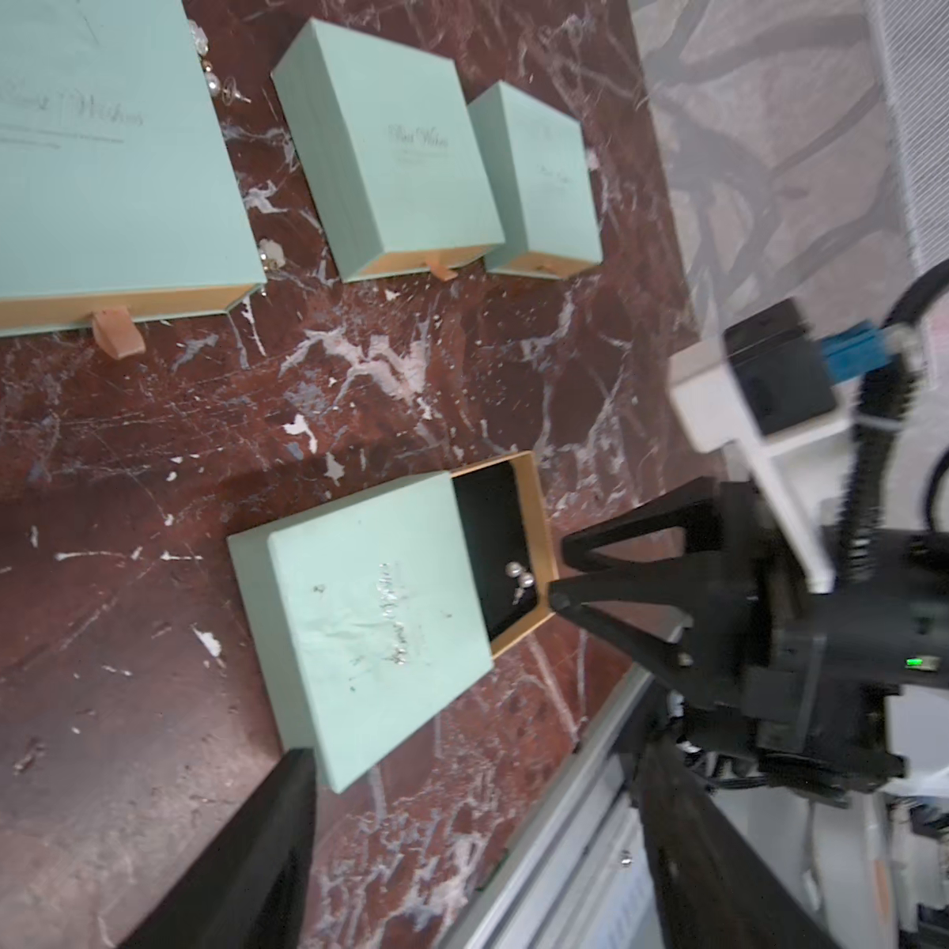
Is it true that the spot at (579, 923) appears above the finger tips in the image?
No.
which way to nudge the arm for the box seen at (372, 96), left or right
Left.
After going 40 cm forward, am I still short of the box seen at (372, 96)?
No.
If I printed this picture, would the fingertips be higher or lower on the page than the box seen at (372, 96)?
Lower.
